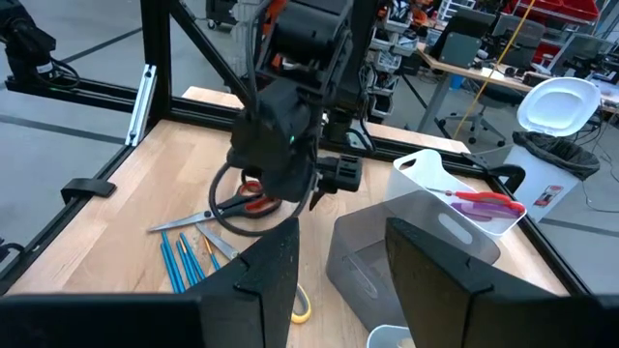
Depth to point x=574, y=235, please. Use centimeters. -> 217 centimeters.
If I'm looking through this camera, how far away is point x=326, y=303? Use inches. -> 15 inches.
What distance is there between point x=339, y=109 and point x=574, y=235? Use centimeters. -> 243 centimeters.
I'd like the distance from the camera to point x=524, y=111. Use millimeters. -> 1905 millimeters.
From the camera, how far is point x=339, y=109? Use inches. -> 24 inches.
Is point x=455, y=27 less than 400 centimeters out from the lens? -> Yes.
